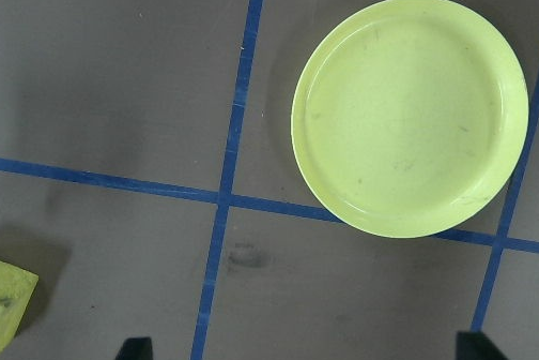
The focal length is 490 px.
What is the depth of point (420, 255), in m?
0.415
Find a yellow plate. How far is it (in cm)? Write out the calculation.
Position in the image: (409, 107)
Edges: (323, 203), (496, 30)
Apparent size = sqrt((496 - 323)^2 + (203 - 30)^2) = 245 px
Physical size: about 18.3 cm
Distance from the camera = focal length * physical size / apparent size = 490 * 18.3 / 245 = 36.6 cm
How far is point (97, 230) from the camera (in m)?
0.396
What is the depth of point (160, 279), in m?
0.407
